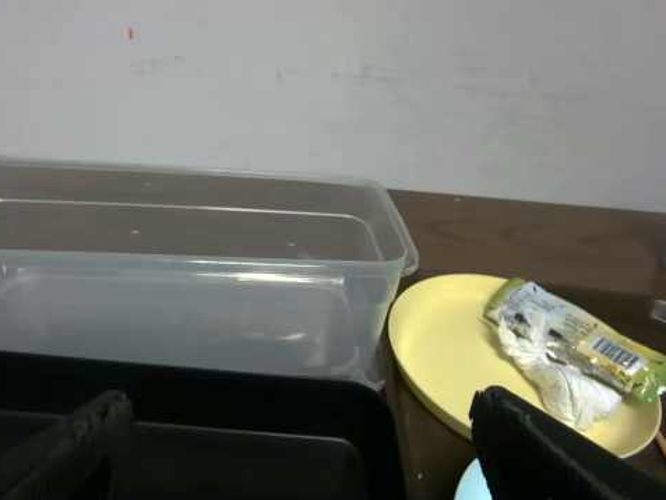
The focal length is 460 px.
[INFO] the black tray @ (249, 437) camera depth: 11 inches
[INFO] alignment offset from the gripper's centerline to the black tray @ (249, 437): left: 1 inch and down: 6 inches
